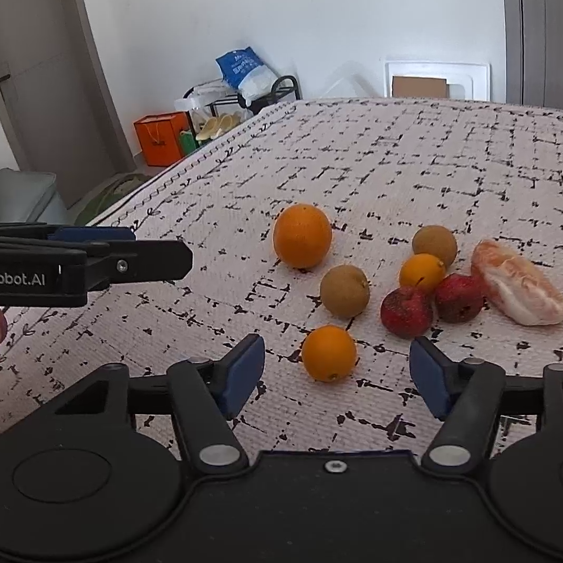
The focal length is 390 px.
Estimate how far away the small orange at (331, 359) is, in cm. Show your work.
Actual size ~ 2.6 cm
Opposite edges: (319, 327), (340, 381)
Size in pixels = sqrt((340 - 319)**2 + (381 - 327)**2) = 58 px
Depth = focal length * actual size / size in pixels = 390 * 2.6 / 58 = 17.5 cm
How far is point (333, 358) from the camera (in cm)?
16.1
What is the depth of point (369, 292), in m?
0.213
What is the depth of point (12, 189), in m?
1.183
